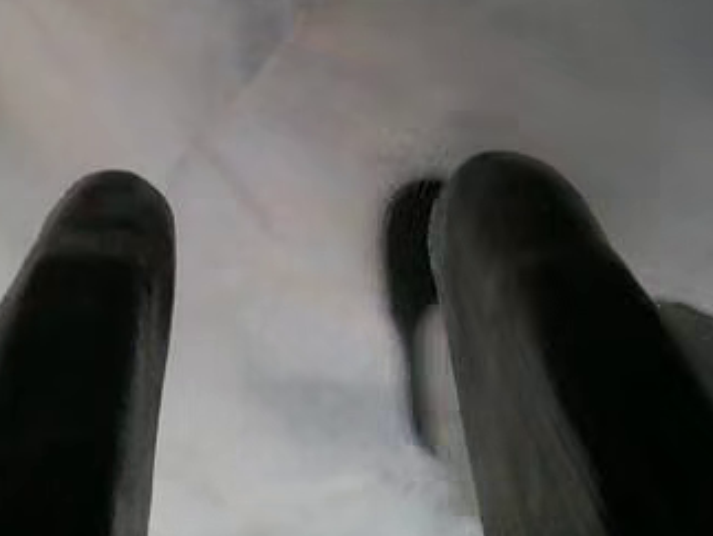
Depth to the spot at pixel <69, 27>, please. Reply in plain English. It's roughly 63.3 centimeters from the lens.
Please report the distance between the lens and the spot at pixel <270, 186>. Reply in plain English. The depth is 65.4 centimeters.
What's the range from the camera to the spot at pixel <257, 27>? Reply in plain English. It's roughly 63.8 centimeters from the lens.
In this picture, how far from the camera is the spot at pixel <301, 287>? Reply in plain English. That's 66.6 centimeters.
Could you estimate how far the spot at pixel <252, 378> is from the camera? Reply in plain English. Around 67.4 centimeters.
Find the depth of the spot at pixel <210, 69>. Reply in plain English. 64.1 centimeters, roughly.
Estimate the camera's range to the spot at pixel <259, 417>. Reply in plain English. Looks like 67.9 centimeters.
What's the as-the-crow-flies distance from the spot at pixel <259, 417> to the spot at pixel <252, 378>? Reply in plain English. ~3.0 centimeters
